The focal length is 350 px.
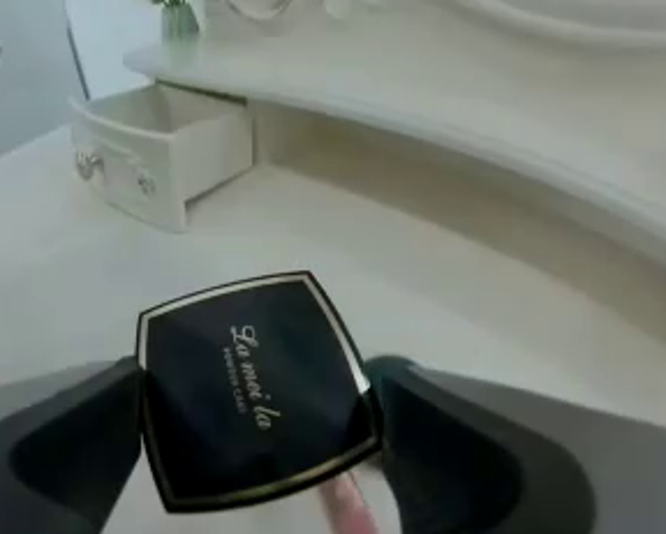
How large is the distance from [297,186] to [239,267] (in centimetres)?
9.9

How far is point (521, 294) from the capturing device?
237 mm

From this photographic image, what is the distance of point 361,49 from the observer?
0.937 ft

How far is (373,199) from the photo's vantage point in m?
0.29

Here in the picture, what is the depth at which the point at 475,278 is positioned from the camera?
0.799ft

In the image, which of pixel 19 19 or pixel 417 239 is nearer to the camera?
pixel 417 239

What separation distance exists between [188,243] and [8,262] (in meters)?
0.15

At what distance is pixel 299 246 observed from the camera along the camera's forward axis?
0.25 meters

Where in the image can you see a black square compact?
(246, 387)

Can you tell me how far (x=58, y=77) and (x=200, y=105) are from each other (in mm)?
734

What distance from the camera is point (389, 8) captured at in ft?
0.82

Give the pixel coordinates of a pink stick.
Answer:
[352,521]

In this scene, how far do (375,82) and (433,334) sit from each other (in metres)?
0.17

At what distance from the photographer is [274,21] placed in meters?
0.30

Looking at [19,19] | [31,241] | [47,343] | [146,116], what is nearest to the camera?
[47,343]

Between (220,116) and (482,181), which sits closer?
(220,116)

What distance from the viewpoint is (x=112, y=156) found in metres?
0.22

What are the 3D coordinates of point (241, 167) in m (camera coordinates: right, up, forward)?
(-0.079, 0.087, 0.291)

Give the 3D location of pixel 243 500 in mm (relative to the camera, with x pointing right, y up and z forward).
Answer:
(-23, -69, 94)
